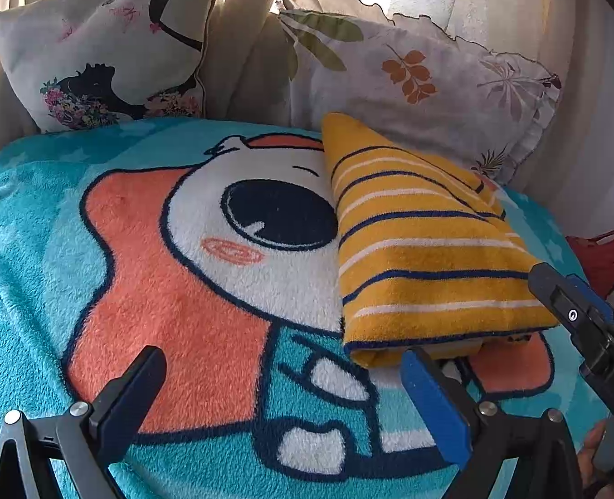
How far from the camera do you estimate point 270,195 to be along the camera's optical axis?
0.268m

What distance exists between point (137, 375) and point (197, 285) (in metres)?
0.112

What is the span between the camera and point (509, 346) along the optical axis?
8.05 inches

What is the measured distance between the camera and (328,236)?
248mm

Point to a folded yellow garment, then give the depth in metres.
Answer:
(426,251), 0.167 metres

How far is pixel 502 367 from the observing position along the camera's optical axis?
0.615 ft

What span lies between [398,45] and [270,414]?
41.7 centimetres

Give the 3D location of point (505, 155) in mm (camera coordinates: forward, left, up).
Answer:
(406, -377, 180)

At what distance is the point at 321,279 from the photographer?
0.215m

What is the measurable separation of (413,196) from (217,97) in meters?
0.368

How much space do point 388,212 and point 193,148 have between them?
0.825 ft

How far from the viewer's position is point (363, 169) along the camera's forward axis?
0.218m

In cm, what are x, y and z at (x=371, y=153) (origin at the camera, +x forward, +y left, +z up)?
(23.1, -5.8, 8.5)

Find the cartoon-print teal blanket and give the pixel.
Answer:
(13, 288)

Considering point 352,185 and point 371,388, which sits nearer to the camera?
point 371,388

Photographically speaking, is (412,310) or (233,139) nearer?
(412,310)

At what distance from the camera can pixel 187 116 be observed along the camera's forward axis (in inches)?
14.64

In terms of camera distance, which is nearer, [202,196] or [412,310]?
[412,310]

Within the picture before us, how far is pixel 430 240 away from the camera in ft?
0.555
